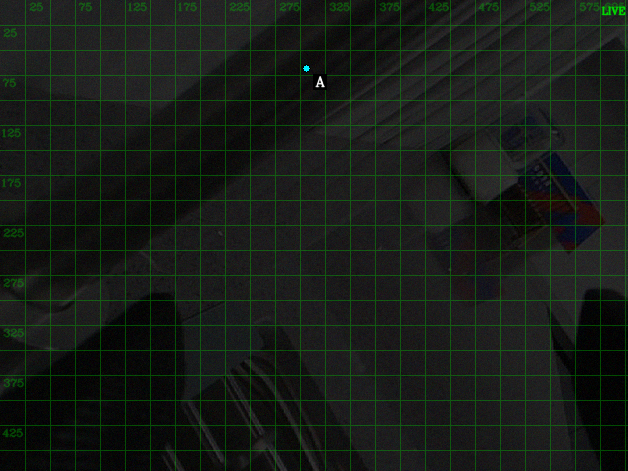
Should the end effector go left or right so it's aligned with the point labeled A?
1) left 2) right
1
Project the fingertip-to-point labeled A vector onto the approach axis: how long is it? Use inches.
1 inch
